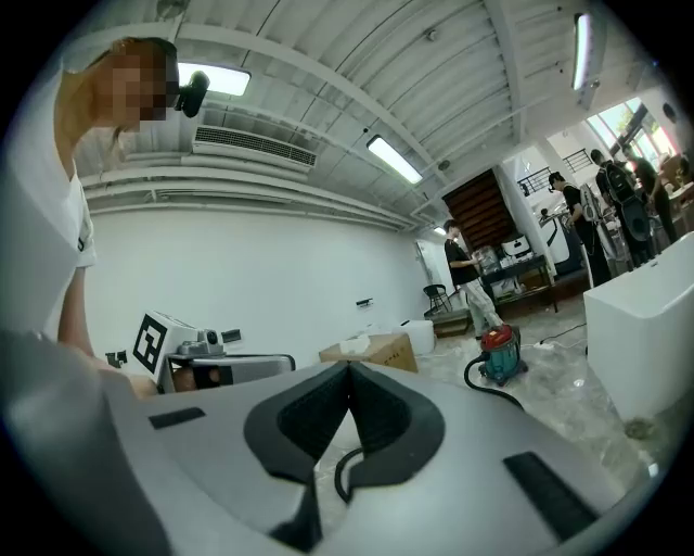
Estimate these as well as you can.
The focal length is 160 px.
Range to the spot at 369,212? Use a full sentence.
The image puts the spot at 369,212 at a depth of 9.5 feet.

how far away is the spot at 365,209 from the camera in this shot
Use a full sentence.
Relative to the camera, the spot at 365,209 sits at a depth of 8.8 feet.

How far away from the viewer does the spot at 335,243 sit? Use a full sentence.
The camera is separated from the spot at 335,243 by 8.5 feet.

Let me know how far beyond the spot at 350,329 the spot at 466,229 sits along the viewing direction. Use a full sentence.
Subtracting the depth of the spot at 350,329 from that of the spot at 466,229 gives 5.0 feet.

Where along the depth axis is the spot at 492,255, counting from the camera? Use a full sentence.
The spot at 492,255 lies at roughly 9.8 feet from the camera.

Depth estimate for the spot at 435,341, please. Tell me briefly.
The spot at 435,341 sits 8.7 feet from the camera.

